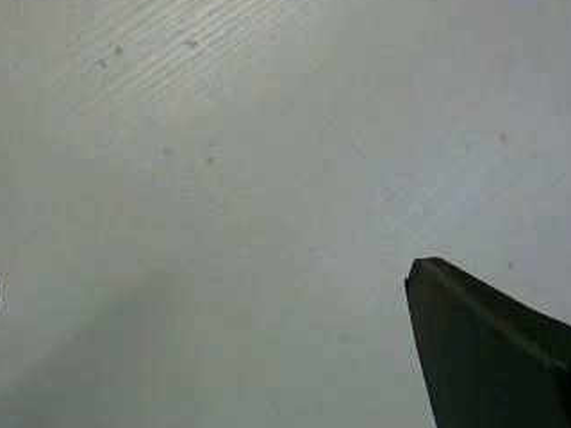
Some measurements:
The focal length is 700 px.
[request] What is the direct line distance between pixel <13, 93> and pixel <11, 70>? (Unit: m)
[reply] 0.009m
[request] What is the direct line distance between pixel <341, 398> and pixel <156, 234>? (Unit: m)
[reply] 0.115m
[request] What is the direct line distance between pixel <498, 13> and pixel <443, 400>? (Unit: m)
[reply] 0.248m
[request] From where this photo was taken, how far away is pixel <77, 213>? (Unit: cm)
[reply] 27.5cm
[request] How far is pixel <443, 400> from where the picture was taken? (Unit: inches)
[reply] 5.2in
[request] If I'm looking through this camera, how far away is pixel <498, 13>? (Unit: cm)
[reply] 33.2cm
